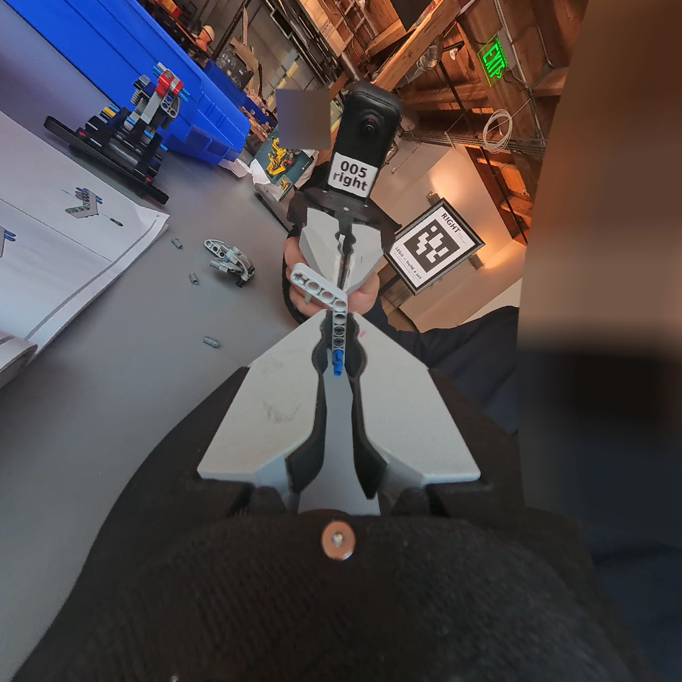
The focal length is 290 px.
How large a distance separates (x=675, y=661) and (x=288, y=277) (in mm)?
341

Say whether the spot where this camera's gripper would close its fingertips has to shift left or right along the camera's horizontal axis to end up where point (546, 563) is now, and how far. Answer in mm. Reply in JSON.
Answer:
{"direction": "right", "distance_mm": 36}

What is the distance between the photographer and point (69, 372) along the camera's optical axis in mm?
127

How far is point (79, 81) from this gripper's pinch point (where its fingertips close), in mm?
462

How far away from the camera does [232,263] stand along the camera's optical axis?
27.6 cm

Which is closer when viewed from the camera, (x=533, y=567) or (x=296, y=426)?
(x=533, y=567)

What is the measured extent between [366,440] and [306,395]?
23 mm

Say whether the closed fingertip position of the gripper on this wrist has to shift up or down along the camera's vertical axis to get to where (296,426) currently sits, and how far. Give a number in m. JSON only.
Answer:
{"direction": "down", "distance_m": 0.037}

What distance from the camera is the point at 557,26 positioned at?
2.81 meters

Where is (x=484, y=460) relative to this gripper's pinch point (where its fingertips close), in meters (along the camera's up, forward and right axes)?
(-0.043, -0.085, 0.034)

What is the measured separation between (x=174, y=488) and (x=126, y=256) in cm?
20.0

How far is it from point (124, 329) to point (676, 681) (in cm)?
35.4

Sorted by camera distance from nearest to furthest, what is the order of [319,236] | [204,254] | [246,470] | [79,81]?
1. [246,470]
2. [319,236]
3. [204,254]
4. [79,81]

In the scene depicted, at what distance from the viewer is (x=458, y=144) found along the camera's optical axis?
4.62 m

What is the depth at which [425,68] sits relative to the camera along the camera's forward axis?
378.0 centimetres

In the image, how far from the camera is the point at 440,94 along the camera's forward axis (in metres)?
4.58

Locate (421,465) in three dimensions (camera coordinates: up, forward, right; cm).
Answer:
(-2.9, 6.6, 1.9)

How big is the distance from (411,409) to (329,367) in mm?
254

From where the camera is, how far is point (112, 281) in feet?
0.58

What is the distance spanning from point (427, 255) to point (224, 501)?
115.1 cm

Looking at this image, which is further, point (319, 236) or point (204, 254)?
point (204, 254)

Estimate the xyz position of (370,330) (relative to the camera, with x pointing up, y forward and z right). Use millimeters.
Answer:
(4, 114, 12)

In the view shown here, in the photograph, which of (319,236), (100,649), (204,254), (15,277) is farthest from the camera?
(204,254)

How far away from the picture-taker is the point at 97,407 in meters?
0.13

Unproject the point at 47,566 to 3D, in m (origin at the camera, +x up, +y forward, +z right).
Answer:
(-0.069, 0.087, -0.089)

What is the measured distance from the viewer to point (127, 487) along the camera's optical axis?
62 millimetres

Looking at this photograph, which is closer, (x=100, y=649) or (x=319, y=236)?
(x=100, y=649)
